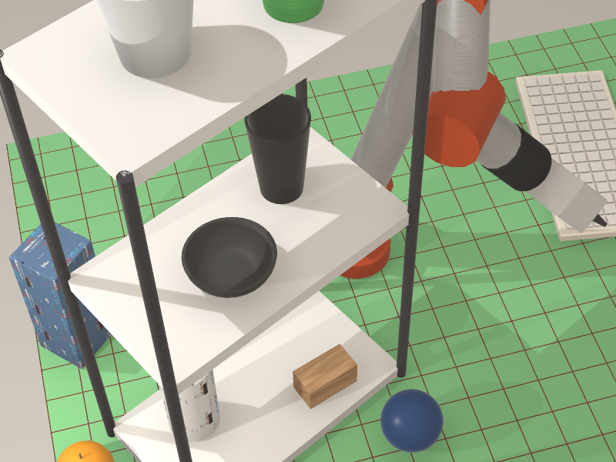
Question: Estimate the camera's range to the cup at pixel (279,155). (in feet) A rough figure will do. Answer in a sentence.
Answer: The depth is 4ft.

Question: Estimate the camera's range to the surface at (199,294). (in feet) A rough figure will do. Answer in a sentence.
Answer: The depth is 4ft.

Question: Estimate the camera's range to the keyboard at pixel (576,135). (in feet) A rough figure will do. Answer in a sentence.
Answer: The depth is 6ft.

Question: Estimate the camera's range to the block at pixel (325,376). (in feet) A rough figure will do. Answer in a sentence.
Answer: The depth is 5ft.

